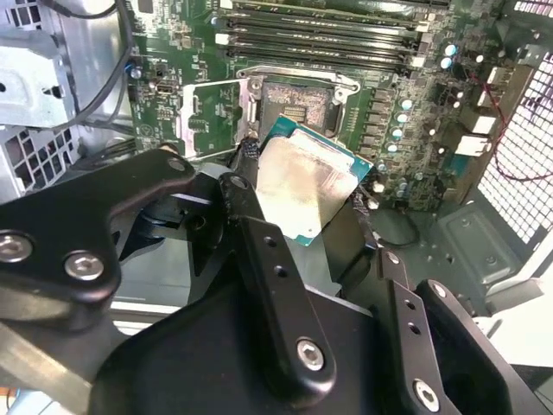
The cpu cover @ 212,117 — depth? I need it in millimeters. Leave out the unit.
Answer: 302
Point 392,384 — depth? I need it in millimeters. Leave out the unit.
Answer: 67
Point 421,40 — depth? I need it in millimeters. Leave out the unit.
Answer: 258
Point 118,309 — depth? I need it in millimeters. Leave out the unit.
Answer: 225
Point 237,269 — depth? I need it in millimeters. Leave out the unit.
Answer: 85
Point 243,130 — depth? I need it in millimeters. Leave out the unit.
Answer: 302
